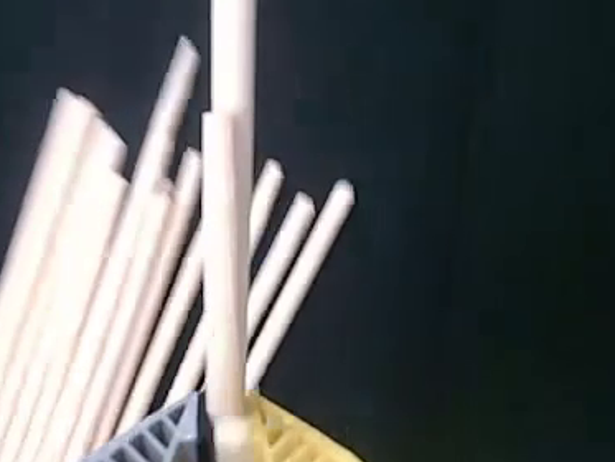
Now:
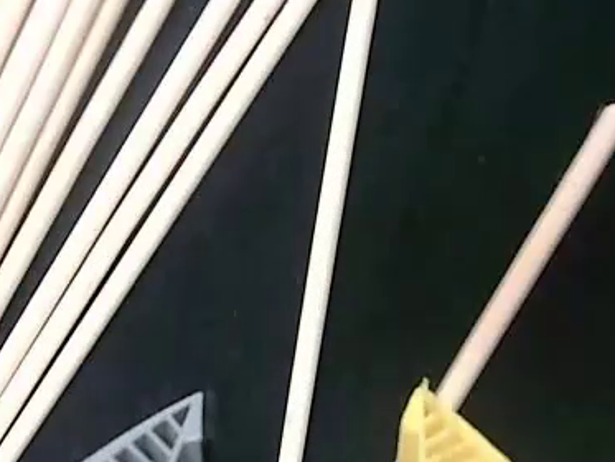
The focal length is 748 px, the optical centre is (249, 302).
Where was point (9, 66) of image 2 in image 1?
[89, 316]
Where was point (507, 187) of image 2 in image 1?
[494, 357]
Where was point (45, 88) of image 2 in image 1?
[117, 329]
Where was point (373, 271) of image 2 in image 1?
[396, 440]
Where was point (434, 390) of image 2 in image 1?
out of view
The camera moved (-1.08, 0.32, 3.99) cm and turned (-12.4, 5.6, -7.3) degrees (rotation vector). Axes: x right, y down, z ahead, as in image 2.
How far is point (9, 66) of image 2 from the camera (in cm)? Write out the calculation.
In image 1: (89, 316)
Lens distortion: small
Without the rotation = (89, 316) rotated by (12.4, -5.6, 7.3) degrees = (16, 124)
Shift in y = 124 - 66 = 58 px
Pixels from centre = 124 - 302 = -178 px
Depth = (focal length · move down - pixels from centre · move ahead) / shift = (748 · 0.32 - (-178) · 3.99) / 58 = (239.36 - (-710.22)) / 58 = 949.58 / 58 = 16.4 cm
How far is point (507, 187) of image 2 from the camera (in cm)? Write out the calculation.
In image 1: (494, 357)
Lens distortion: small
Without the rotation = (494, 357) rotated by (12.4, -5.6, 7.3) degrees = (417, 221)
Shift in x = 417 - 507 = -90 px
Pixels from centre = 417 - 249 = 168 px
Depth = (focal length · move right - pixels from centre · move ahead) / shift = (748 · (-1.08) - 168 · 3.99) / (-90) = (-807.84 - 670.32) / (-90) = -1478.16 / (-90) = 16.4 cm
